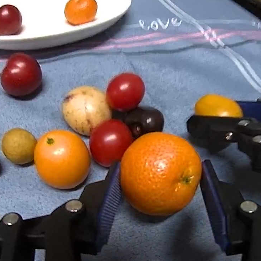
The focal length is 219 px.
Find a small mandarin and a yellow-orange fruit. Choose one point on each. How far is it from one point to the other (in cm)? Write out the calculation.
Small mandarin: at (80, 9), depth ≈ 24.0 cm
Yellow-orange fruit: at (217, 105), depth ≈ 16.5 cm
Gap across the image ≈ 18.7 cm
Depth gap = 24.0 − 16.5 = 7.5 cm
Straight-line distance = √(gap across the image² + depth gap²) = √(18.7² + 7.5²) = 20.1 cm
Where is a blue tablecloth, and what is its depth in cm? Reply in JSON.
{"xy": [196, 60], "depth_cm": 26.2}
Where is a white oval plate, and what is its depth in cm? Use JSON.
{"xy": [46, 37], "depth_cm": 18.6}
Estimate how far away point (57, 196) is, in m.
0.123
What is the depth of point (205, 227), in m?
0.131
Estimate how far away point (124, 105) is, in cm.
15.5
